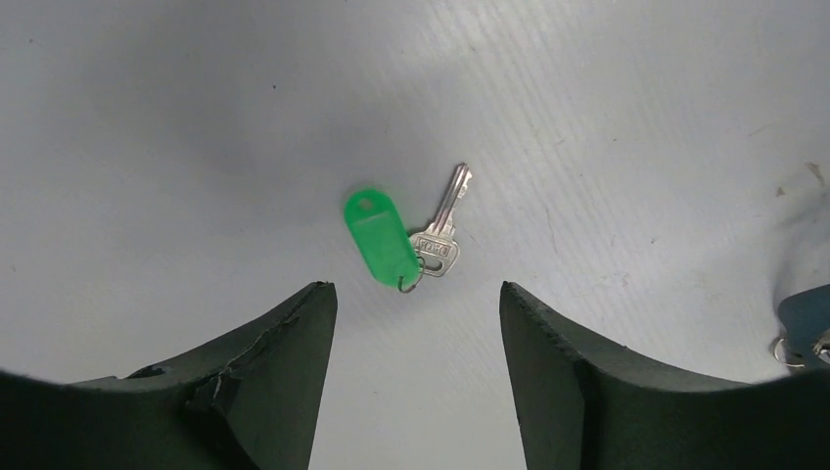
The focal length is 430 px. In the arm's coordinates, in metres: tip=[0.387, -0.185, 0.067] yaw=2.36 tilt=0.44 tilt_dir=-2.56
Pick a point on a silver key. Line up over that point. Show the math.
Silver key: pixel (437, 247)
Where the gripper would land: (408, 238)
Gap right in the image ≈ 0.013 m
Gap up in the image ≈ -0.006 m
Image right, in the arm's axes = (cos(yaw), sin(yaw)) = (cos(2.36), sin(2.36)) = (-0.710, 0.704)
Image up, in the arm's axes = (-sin(yaw), cos(yaw)) = (-0.704, -0.710)
Move = gap right × image right + gap up × image up = 0.013 × (-0.710, 0.704) + (-0.006) × (-0.704, -0.710) = (-0.005, 0.013) m
Goal = tip + move = (0.387, -0.185) + (-0.005, 0.013) = (0.382, -0.172) m
Distance to move = √((-0.005)² + 0.013²) = 0.014 m
Lined up already (within 0.02 m)? 0.014 < 0.02, so yes
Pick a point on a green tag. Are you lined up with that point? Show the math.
Green tag: pixel (370, 212)
Where the gripper would land: (408, 238)
Gap right in the image ≈ -0.016 m
Gap up in the image ≈ 0.013 m
Image right, in the arm's axes = (cos(yaw), sin(yaw)) = (cos(2.36), sin(2.36)) = (-0.710, 0.704)
Image up, in the arm's axes = (-sin(yaw), cos(yaw)) = (-0.704, -0.710)
Move = gap right × image right + gap up × image up = -0.016 × (-0.710, 0.704) + 0.013 × (-0.704, -0.710) = (0.002, -0.020) m
Goal = tip + move = (0.387, -0.185) + (0.002, -0.020) = (0.389, -0.205) m
Distance to move = √(0.002² + (-0.020)²) = 0.02010 m
Lined up (within 0.02 m)? 0.02010 ≥ 0.02, so no
